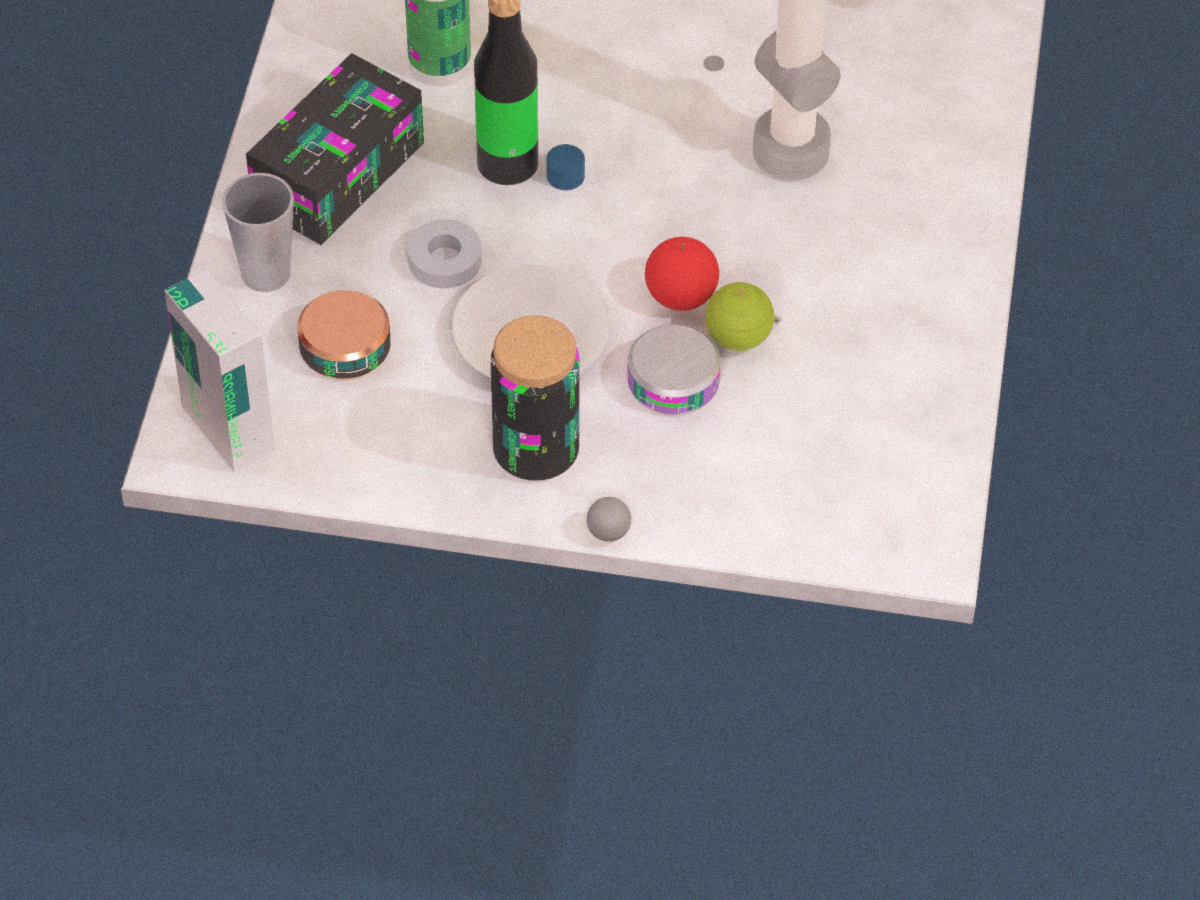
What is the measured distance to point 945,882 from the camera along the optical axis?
3473 mm

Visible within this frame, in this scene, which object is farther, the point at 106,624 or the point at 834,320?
the point at 106,624

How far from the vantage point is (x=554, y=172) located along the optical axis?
3171mm

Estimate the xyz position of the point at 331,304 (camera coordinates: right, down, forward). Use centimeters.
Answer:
(-24.8, -13.5, 305.2)

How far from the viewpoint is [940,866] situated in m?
3.48

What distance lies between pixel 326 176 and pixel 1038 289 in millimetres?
1176

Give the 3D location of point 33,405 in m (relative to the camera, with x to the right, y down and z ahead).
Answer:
(-0.661, -0.052, 3.849)

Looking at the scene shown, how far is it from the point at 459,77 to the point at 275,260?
32.2cm

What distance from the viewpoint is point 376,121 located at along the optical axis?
3136 millimetres

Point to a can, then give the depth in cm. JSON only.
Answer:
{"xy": [673, 369], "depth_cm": 300.9}

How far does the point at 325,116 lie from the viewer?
3.14 meters

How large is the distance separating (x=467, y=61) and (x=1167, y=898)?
1.14 m

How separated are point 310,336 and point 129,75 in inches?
48.92

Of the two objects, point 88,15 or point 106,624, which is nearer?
point 106,624

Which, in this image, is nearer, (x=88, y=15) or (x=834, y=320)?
(x=834, y=320)

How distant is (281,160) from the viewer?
310.5cm

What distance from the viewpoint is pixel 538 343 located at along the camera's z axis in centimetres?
287.8

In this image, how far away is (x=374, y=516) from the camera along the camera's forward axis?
9.677 feet
